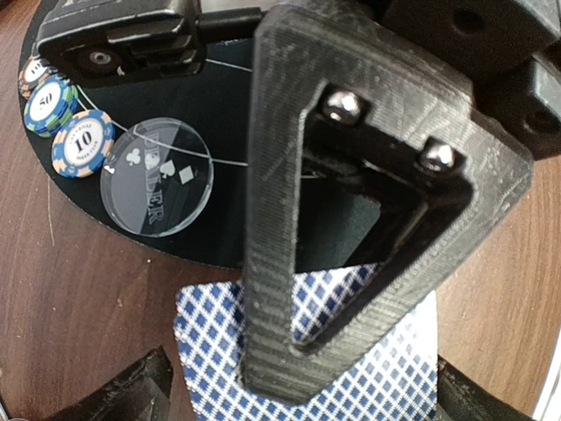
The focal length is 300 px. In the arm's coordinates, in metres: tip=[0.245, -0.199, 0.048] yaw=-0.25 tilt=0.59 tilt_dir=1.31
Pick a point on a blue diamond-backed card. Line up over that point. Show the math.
Blue diamond-backed card: at (390, 385)
Where the gripper would land: (291, 372)
Gap right in the image ≈ 0.025 m
Gap up in the image ≈ 0.005 m, ignoring height (the point only appears below the landing spot because of the viewpoint)
Image right, in the arm's axes = (cos(yaw), sin(yaw)) = (cos(-0.25), sin(-0.25)) = (0.969, -0.247)
Image up, in the arm's axes = (-sin(yaw), cos(yaw)) = (0.247, 0.969)
Move = gap right × image right + gap up × image up = 0.025 × (0.969, -0.247) + 0.005 × (0.247, 0.969) = (0.025, -0.001) m
New position = tip + move = (0.245, -0.199) + (0.025, -0.001) = (0.270, -0.200) m
Length of the move = √(0.025² + (-0.001)²) = 0.025 m
Lined up to begin with (within 0.02 m)? 0.025 ≥ 0.02, so no
